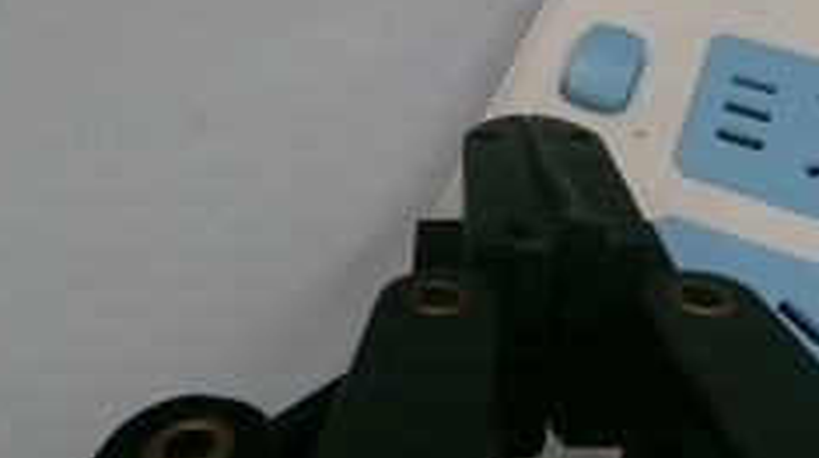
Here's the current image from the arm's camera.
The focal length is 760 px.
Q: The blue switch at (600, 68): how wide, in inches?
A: About 0.5 inches
